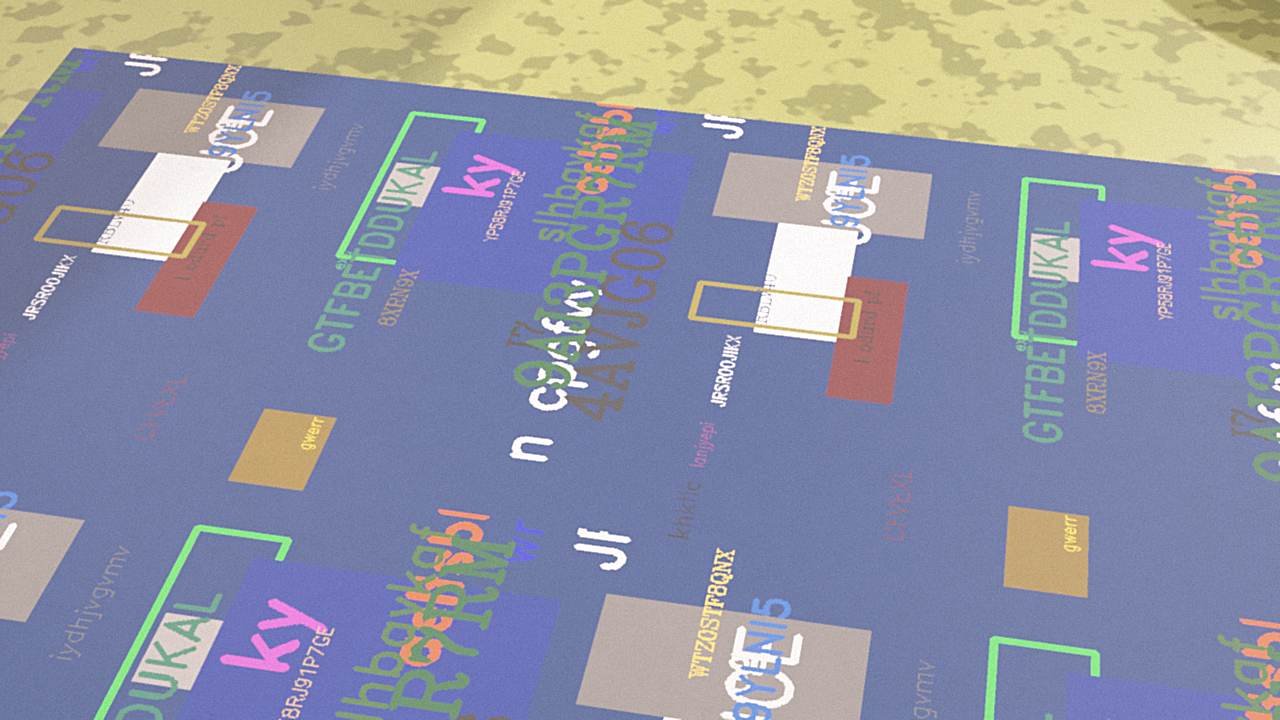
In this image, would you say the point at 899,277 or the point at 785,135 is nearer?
the point at 899,277

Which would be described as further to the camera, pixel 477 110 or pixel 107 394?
pixel 477 110

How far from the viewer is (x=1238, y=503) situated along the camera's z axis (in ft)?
0.76

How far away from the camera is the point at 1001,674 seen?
211 millimetres

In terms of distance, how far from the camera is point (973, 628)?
0.22 metres

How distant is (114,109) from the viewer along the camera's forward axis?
0.30 metres

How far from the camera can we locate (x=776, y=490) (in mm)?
233

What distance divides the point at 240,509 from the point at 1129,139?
0.540 ft

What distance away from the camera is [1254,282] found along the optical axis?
0.869ft

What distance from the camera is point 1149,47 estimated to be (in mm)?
345

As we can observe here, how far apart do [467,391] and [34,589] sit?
57 millimetres

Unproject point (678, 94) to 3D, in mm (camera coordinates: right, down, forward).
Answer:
(6, -44, 332)

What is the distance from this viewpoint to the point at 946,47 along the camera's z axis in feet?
1.13

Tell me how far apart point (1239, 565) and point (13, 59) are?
22.2 centimetres

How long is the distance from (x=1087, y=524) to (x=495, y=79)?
0.481 ft

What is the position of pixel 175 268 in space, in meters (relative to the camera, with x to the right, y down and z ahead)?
(-0.062, -0.012, 0.266)

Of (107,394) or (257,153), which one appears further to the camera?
(257,153)

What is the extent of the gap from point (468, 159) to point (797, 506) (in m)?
0.08

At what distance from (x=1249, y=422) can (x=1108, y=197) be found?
0.161ft

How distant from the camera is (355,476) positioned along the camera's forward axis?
0.23m

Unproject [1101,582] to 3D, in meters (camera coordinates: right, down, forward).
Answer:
(0.051, 0.025, 0.221)
